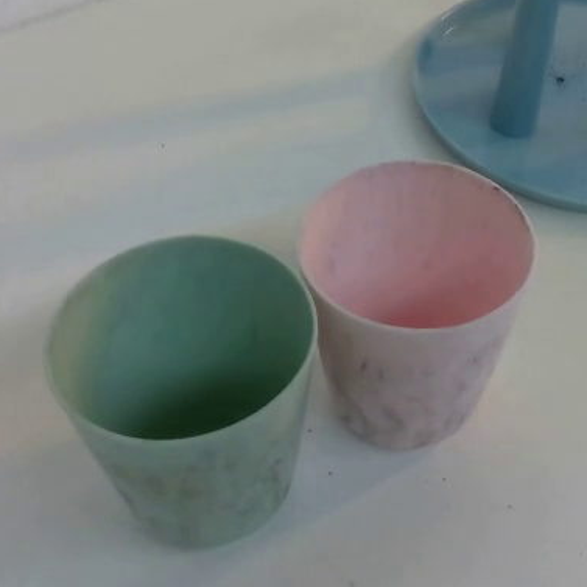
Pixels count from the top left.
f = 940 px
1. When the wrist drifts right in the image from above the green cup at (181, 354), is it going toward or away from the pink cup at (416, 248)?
toward
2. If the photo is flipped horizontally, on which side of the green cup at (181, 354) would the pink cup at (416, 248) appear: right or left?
left
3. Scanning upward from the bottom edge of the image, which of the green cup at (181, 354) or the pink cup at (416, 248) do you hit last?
the pink cup
